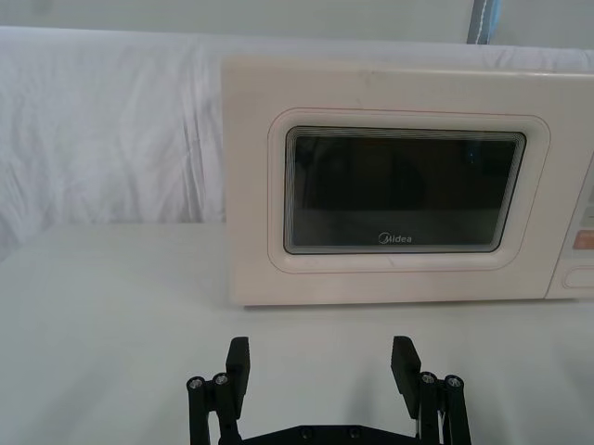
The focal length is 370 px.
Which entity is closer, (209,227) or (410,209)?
(410,209)

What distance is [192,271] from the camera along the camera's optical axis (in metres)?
0.473

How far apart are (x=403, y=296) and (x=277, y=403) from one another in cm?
17.4

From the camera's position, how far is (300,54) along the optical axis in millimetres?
605

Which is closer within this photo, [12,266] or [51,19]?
[12,266]

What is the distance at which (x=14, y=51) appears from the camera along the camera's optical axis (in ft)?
1.845

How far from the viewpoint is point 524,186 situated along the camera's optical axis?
0.353 metres

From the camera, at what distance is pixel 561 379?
318 millimetres

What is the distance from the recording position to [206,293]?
428 millimetres

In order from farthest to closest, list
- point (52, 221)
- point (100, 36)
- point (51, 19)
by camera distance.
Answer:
point (51, 19), point (52, 221), point (100, 36)

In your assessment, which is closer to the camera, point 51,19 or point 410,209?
point 410,209

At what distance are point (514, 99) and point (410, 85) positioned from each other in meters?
0.094

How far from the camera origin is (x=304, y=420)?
27.4 centimetres

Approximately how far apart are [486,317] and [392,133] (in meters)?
0.228

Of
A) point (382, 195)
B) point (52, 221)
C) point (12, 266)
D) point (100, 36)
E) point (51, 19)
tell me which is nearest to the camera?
point (382, 195)

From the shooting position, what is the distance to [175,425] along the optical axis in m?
0.270

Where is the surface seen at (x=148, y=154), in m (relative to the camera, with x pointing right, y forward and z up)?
(-0.262, 0.637, 0.121)

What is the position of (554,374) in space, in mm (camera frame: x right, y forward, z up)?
(226, 323, -134)

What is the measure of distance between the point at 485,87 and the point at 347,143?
124mm

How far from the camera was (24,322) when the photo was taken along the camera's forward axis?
1.222ft

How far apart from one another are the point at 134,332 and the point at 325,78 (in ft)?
0.983

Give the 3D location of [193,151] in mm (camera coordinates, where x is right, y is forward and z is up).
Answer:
(-186, 643, 126)

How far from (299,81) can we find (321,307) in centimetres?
23.5
